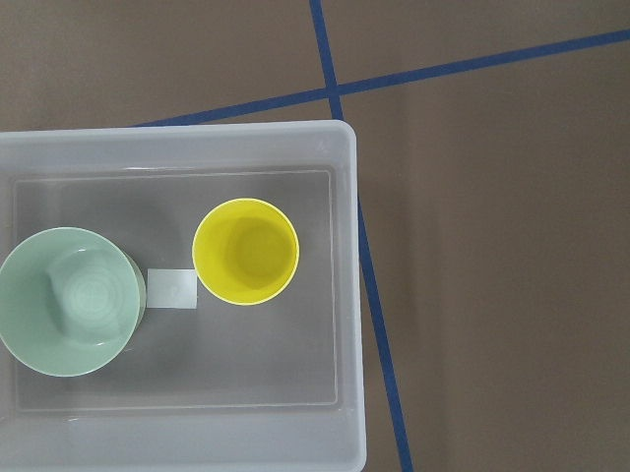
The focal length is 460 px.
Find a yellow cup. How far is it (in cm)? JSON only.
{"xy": [246, 252], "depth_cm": 40.4}
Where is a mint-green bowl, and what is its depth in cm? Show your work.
Location: (68, 301)
Endpoints: (72, 227), (72, 377)
Size in the image = 377 - 227 = 150 px
Physical size ~ 12.0 cm
Distance = focal length * physical size / size in the image = 460 * 12.0 / 150 = 36.8 cm
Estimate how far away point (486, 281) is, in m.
0.40
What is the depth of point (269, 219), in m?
0.38
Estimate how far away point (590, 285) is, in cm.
40.1
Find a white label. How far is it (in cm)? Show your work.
Location: (172, 289)
Endpoints: (172, 269), (172, 308)
Size in the image = 308 - 269 = 39 px
Physical size ~ 3.4 cm
Distance = focal length * physical size / size in the image = 460 * 3.4 / 39 = 40.1 cm
